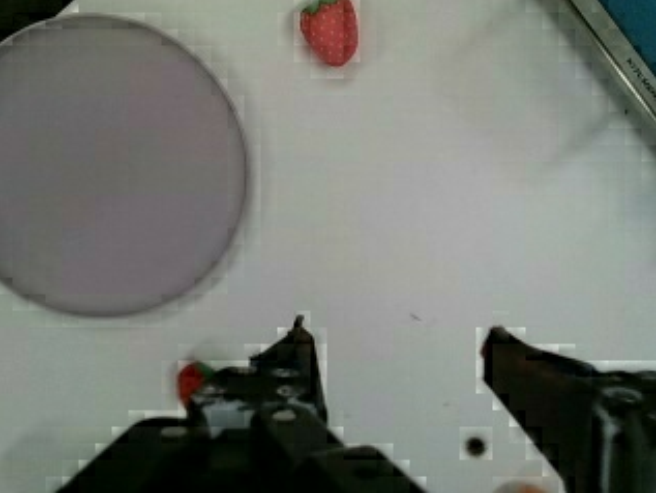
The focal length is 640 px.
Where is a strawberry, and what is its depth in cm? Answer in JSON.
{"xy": [330, 30], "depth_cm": 51.0}
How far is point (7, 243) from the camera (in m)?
0.501
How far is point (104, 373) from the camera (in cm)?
52.5
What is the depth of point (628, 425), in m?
0.116
